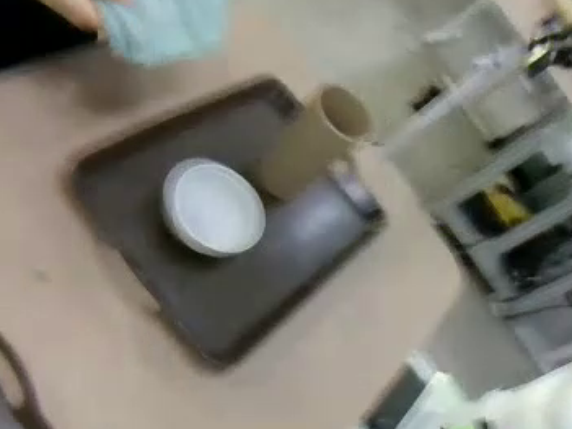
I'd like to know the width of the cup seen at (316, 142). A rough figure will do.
6 centimeters
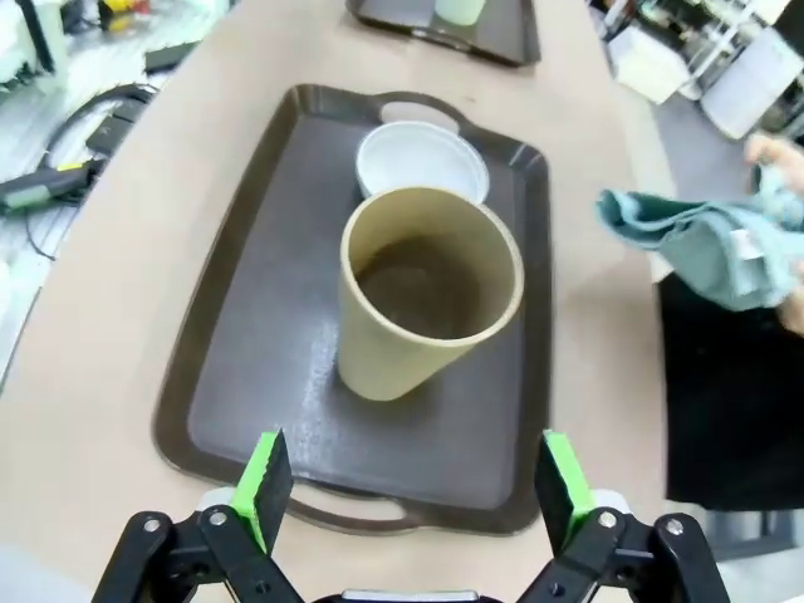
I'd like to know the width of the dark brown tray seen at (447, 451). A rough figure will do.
29 centimeters
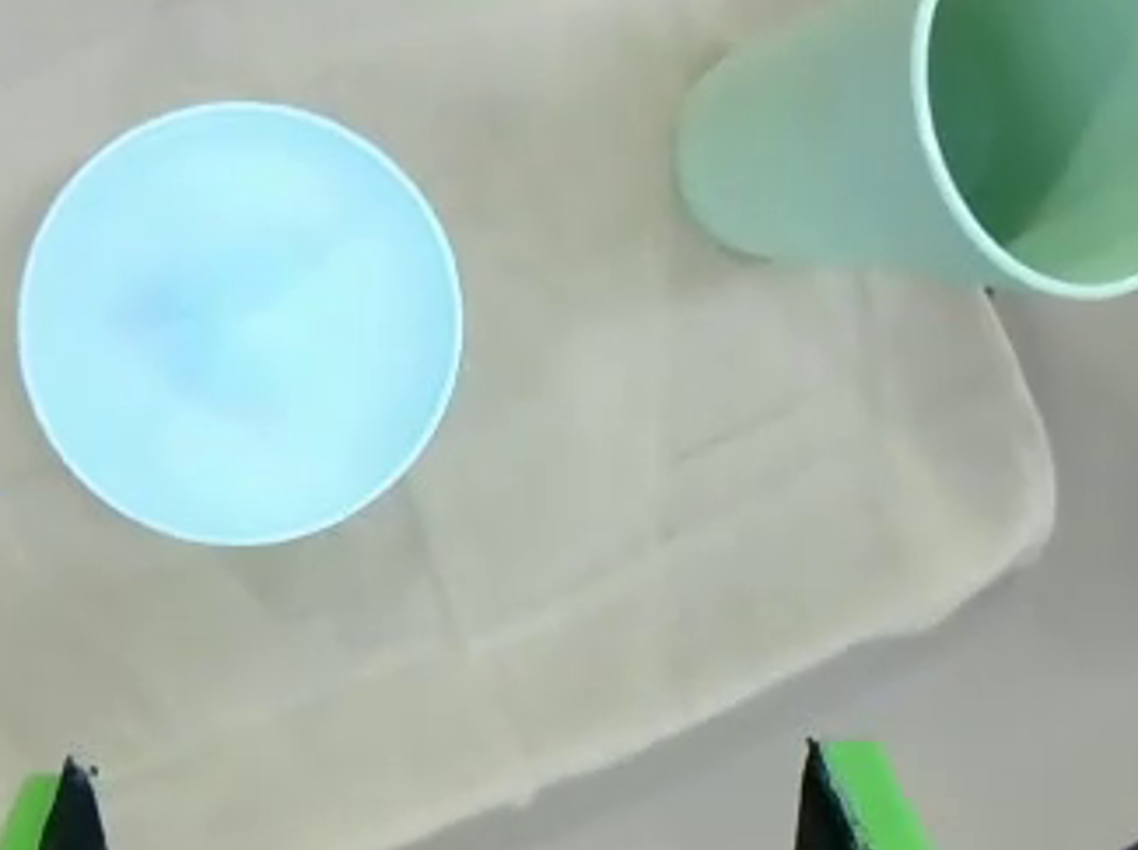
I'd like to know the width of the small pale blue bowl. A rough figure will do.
12 centimeters
